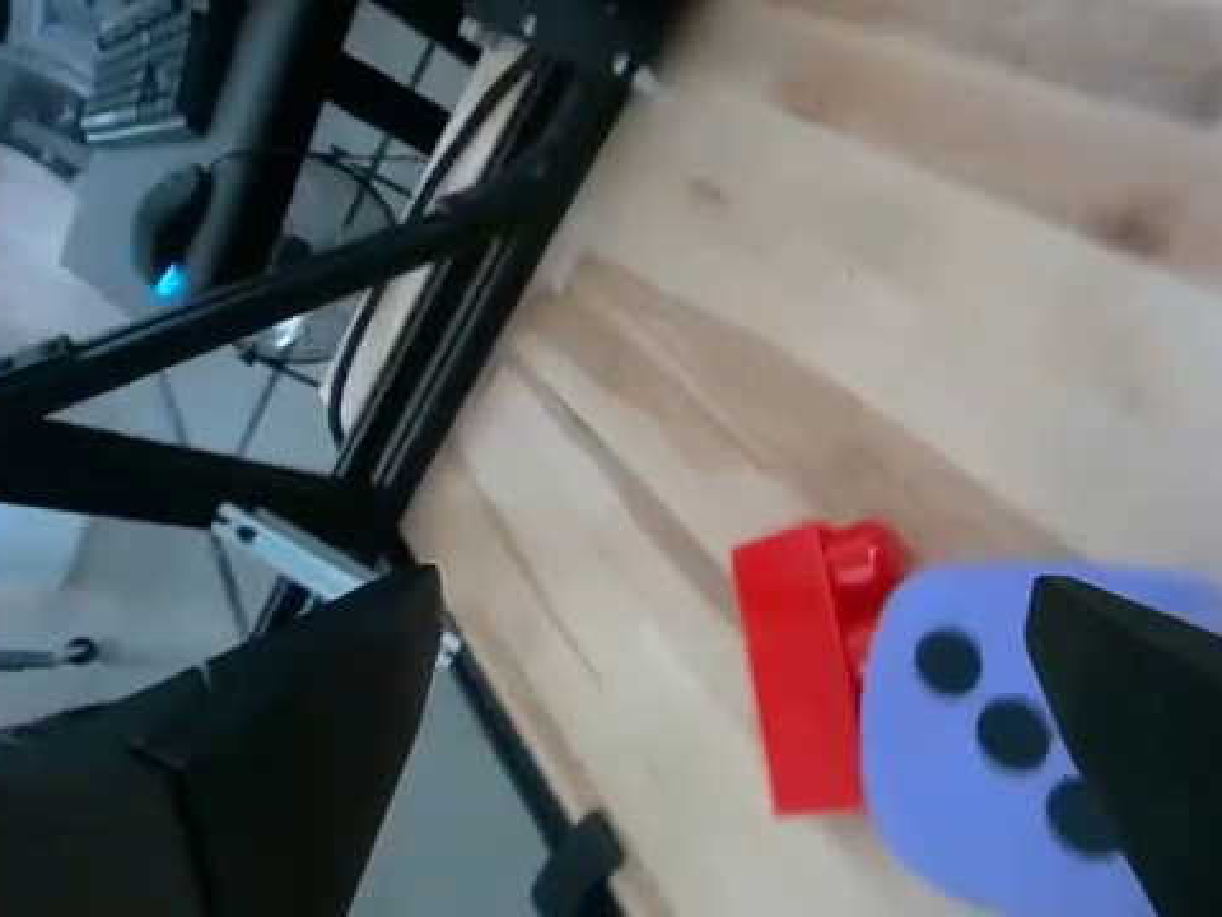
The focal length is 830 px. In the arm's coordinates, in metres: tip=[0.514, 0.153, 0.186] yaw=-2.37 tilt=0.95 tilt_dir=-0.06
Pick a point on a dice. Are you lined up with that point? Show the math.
Dice: at (1004, 739)
Where the gripper would land if lowered straight down: (1148, 658)
Error right in the image ≈ -0.012 m
Error up in the image ≈ -0.020 m
Image right, in the arm's axes = (cos(yaw), sin(yaw)) = (cos(-2.37), sin(-2.37)) = (-0.717, -0.697)
Image up, in the arm's axes = (-sin(yaw), cos(yaw)) = (0.697, -0.717)
Move = error right × image right + error up × image up = -0.012 × (-0.717, -0.697) + (-0.020) × (0.697, -0.717) = (-0.005, 0.023) m
New position = tip + move = (0.514, 0.153) + (-0.005, 0.023) = (0.509, 0.176) m
Length of the move = √((-0.005)² + 0.023²) = 0.024 m
Lined up (within 0.02 m)? 0.024 ≥ 0.02, so no
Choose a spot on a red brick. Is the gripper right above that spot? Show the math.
Red brick: at (813, 658)
Where the gripper would land if lowered straight down: (1148, 658)
Error right in the image ≈ -0.093 m
Error up in the image ≈ 0.003 m
Image right, in the arm's axes = (cos(yaw), sin(yaw)) = (cos(-2.37), sin(-2.37)) = (-0.717, -0.697)
Image up, in the arm's axes = (-sin(yaw), cos(yaw)) = (0.697, -0.717)
Move = error right × image right + error up × image up = -0.093 × (-0.717, -0.697) + 0.003 × (0.697, -0.717) = (0.069, 0.063) m
New position = tip + move = (0.514, 0.153) + (0.069, 0.063) = (0.583, 0.216) m
Length of the move = √(0.069² + 0.063²) = 0.093 m
Lined up (within 0.02 m)? 0.093 ≥ 0.02, so no
